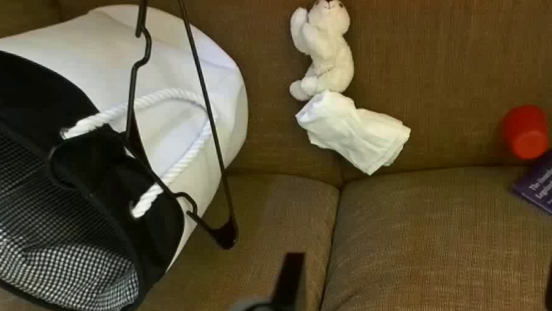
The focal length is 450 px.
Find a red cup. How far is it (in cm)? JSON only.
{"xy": [525, 130], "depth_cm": 75.8}
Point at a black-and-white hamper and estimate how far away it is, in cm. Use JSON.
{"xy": [100, 172], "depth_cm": 55.0}
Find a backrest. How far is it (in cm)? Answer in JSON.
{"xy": [453, 98], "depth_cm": 82.8}
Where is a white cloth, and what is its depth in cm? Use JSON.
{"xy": [358, 132], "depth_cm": 84.6}
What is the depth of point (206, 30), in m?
0.84
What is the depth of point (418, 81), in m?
0.82
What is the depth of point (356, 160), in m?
0.90
